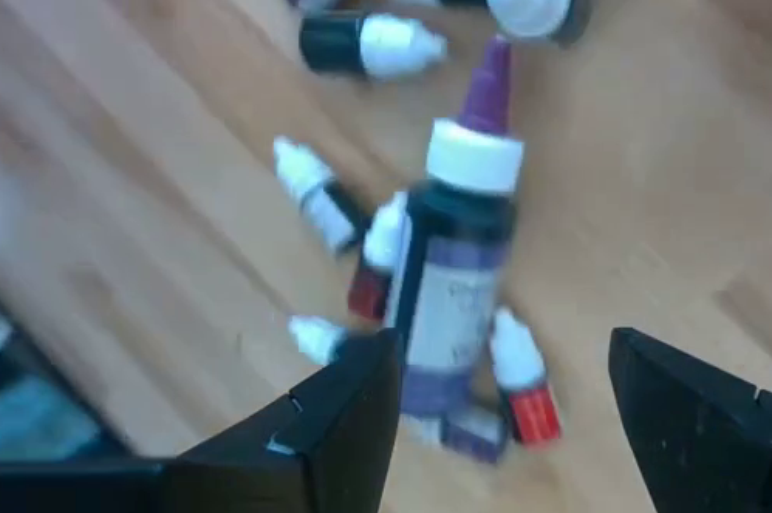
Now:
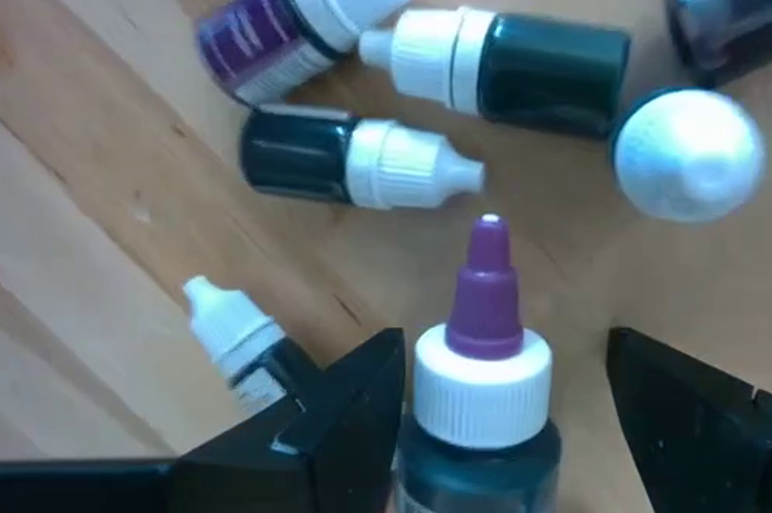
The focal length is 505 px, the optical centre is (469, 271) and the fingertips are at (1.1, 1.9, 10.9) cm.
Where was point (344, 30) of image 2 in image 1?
out of view
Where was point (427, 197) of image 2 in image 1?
[411, 61]
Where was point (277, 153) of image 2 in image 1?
[321, 41]
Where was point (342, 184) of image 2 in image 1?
[359, 58]
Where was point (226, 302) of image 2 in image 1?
[296, 151]
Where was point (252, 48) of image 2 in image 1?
out of view
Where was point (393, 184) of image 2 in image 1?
[389, 55]
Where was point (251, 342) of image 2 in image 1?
[311, 176]
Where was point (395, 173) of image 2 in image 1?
[389, 46]
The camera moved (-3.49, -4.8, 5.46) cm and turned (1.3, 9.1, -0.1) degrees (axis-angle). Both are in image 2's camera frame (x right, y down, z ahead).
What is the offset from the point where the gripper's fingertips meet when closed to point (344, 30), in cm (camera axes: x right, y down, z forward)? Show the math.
Same point in image 1: out of view, so can't triangulate
Estimated depth ≈ 9.1 cm
Right of the camera = (x − centre x) × depth / focal length = (344 − 469) × 9.1 / 505 = -2.3 cm
Down from the camera = (y − centre y) × depth / focal length = (30 − 271) × 9.1 / 505 = -4.3 cm
From the fingertips = (right, down, depth) − fingertips = (-2.3, -4.3, 9.1) − (1.1, 1.9, 10.9) = (-3.4, -6.2, -1.8) cm
If I closed now, would that point be between the fingertips? no
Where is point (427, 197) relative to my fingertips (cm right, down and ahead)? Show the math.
Same point in image 1: (411, 61)
Lens distortion: small
Without the rotation = (411, 61) rotated by (-1.3, -9.1, 0.1) degrees = (329, 68)
Parallax in y = 68 − 197 = -129 px
Pixels from centre = 68 − 271 = -203 px
Depth = (focal length × move down − pixels from centre × move ahead) / parallax = (505 × (-4.8) − (-203) × 5.46) / (-129) = (-2424 − (-1108.38)) / (-129) = -1315.62 / (-129) = 10.2 cm
Right of the camera = (x − centre x) × depth / focal length = (427 − 469) × 10.2 / 505 = -0.8 cm
Down from the camera = (y − centre y) × depth / focal length = (197 − 271) × 10.2 / 505 = -1.5 cm
From the fingertips = (right, down, depth) − fingertips = (-0.8, -1.5, 10.2) − (1.1, 1.9, 10.9) = (-1.9, -3.4, -0.7) cm
If I closed now, would that point be between the fingertips? no
